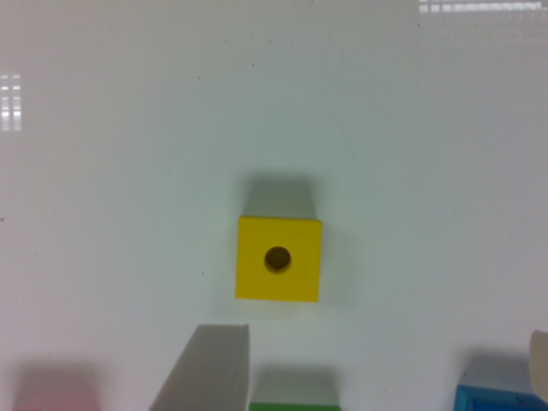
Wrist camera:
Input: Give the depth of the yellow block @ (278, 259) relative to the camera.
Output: Roughly 0.328 m from the viewpoint.
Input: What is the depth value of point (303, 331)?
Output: Around 0.345 m.
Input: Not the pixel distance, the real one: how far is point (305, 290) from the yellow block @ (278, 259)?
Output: Roughly 0.027 m.
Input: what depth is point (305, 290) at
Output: 0.316 m, roughly.
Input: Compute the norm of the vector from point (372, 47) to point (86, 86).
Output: Somewhere around 0.186 m.
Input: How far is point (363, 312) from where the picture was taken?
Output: Around 0.344 m.
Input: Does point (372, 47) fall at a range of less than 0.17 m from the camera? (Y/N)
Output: N
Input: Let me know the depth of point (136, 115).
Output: It's about 0.342 m away.
